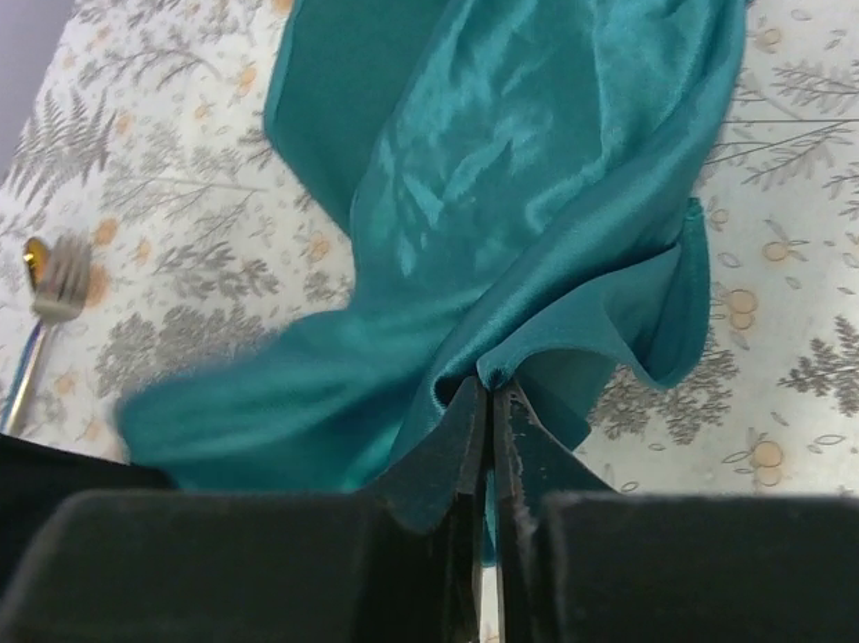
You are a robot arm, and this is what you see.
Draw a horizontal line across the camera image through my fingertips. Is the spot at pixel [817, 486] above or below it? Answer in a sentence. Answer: The spot at pixel [817, 486] appears below the fingertips in the camera image.
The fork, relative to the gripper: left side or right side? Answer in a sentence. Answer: The fork is positioned to the gripper's left.
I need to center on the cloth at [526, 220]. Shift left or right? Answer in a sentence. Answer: Relative to the gripper, the cloth at [526, 220] is on the right.
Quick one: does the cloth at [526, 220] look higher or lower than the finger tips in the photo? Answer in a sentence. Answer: In the photo, the cloth at [526, 220] appears higher than the finger tips.
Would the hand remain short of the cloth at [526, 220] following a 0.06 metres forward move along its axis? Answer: Yes.
